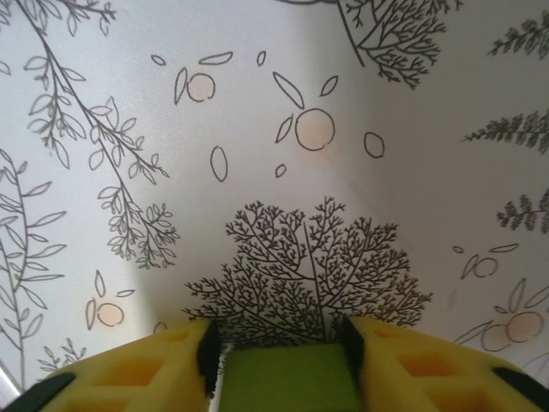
How far into the scene is the surface at 437,372, counting from the camera?
2.8 in
How far into the scene is the lime green lego seen at 287,378, counting from the camera?
3.2 in
How far into the scene is the surface at 329,227, counting from the camera?
3.2 in
How far into the scene is the surface at 511,170, counting from the camera?
3.0 in
How far into the scene is the surface at 216,251, counting from the camera?
3.3 in
How far into the scene is the surface at 421,180, counting from the camera?
3.1 in
